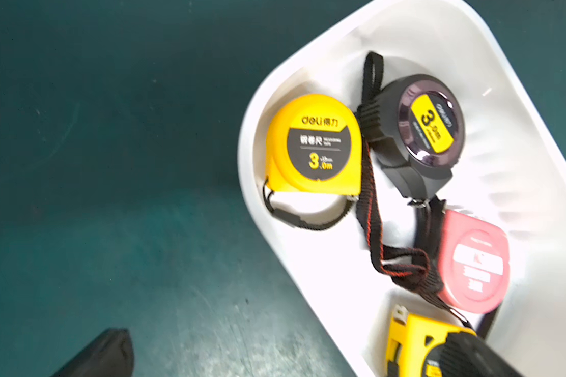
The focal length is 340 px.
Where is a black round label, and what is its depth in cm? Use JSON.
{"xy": [318, 151], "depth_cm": 18.8}
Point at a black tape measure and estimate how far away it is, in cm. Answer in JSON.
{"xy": [411, 122], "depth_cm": 19.7}
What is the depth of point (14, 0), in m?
0.176
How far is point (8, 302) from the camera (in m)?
0.165
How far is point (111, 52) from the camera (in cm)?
18.7
